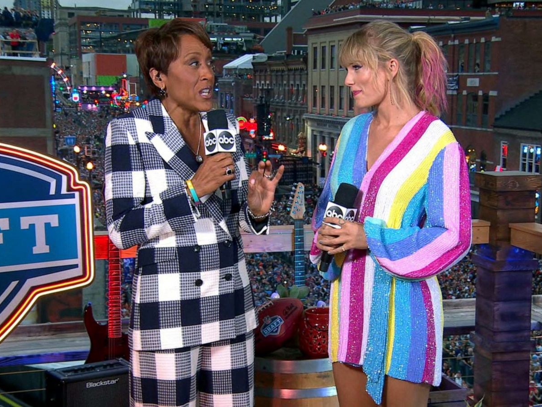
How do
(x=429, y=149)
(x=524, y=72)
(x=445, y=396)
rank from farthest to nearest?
(x=524, y=72), (x=445, y=396), (x=429, y=149)

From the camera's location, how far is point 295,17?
3795 cm

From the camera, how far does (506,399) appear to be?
2522 mm

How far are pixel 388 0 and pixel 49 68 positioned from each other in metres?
16.1

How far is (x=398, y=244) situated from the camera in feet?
4.87

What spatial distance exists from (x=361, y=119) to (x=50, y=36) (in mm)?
16226

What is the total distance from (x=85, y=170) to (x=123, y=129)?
28.9 metres

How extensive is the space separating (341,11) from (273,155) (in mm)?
6645

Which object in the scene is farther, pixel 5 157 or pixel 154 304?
pixel 5 157

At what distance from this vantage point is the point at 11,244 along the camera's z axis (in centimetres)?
238

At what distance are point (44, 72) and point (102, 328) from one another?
14.6m

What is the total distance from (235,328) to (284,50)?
36.0 metres

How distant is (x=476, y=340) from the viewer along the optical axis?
2581 mm

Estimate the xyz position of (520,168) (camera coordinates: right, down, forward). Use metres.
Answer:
(7.10, -1.01, 19.25)

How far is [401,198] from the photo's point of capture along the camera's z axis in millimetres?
1516

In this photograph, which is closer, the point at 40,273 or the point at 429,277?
the point at 429,277

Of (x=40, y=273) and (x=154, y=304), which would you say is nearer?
(x=154, y=304)

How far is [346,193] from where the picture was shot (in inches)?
59.3

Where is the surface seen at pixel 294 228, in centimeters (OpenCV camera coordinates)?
(8, 9, 240)

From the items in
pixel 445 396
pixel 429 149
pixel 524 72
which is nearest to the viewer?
pixel 429 149

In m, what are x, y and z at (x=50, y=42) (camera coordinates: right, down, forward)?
(-5.80, -4.24, 18.34)

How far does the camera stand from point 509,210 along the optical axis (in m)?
2.48

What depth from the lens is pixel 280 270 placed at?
13856mm
